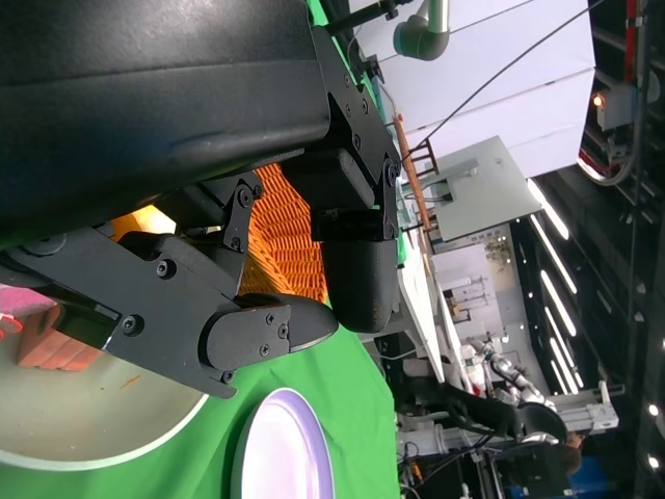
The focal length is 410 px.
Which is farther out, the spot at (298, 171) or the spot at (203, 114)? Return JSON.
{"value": "spot at (298, 171)"}
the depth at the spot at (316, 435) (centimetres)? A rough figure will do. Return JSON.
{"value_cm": 51}
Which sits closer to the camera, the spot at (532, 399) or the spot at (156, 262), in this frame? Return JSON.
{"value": "spot at (156, 262)"}
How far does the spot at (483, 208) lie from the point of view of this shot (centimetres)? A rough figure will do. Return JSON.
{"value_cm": 149}
